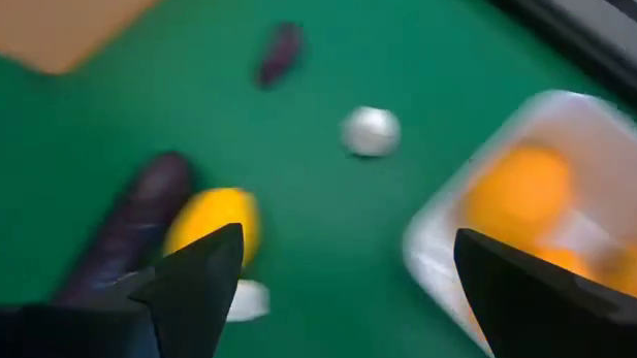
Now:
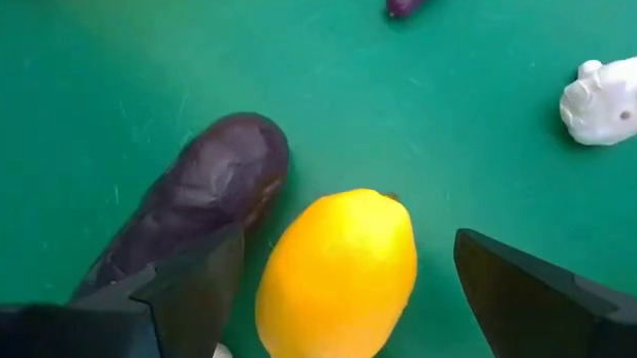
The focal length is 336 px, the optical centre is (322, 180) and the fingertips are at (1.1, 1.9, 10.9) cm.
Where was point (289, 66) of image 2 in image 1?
[203, 118]
